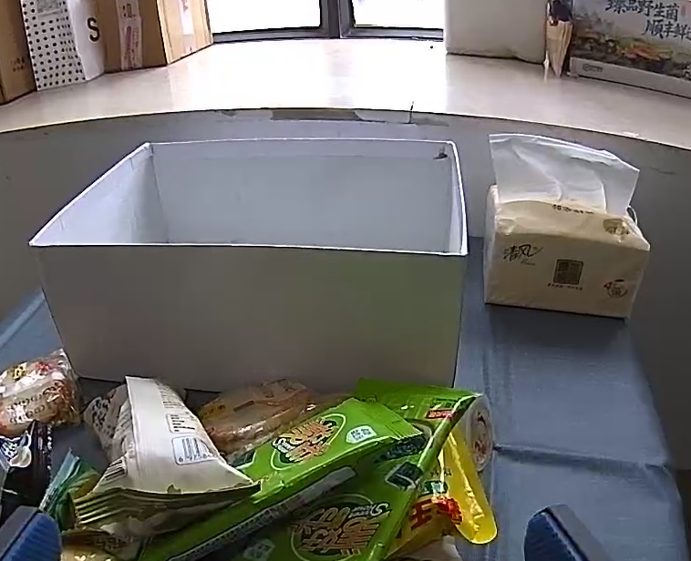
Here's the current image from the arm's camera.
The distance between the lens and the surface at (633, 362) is 409 mm.
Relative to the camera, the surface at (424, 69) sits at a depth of 727 mm.
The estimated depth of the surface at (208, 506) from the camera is 219 mm.
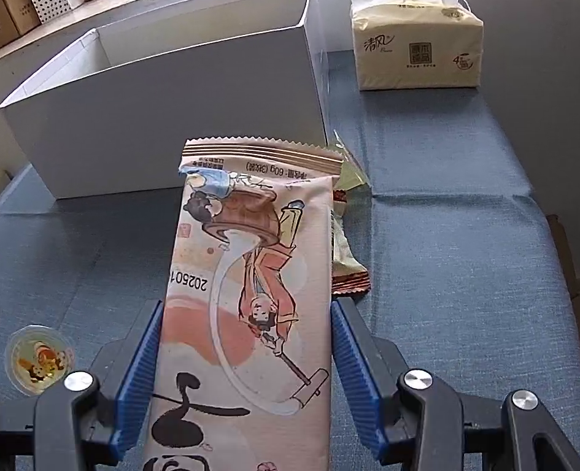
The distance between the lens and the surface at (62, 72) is 343 mm.
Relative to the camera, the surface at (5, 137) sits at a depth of 657 mm.
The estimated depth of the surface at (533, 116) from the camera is 480 mm.
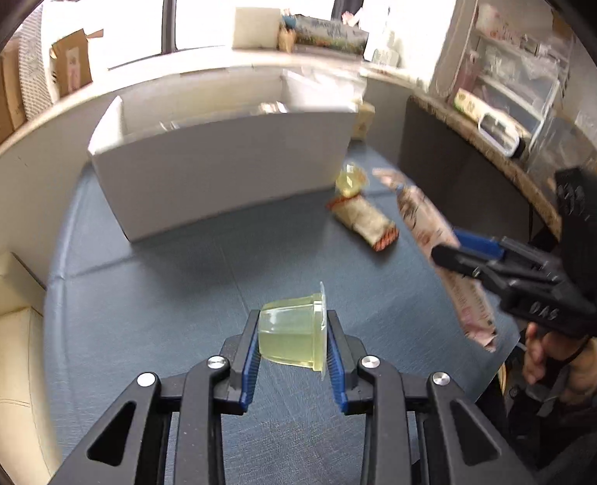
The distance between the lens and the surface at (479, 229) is 891 mm.
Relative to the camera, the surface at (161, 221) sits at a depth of 232 mm.
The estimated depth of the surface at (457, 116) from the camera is 498 mm.
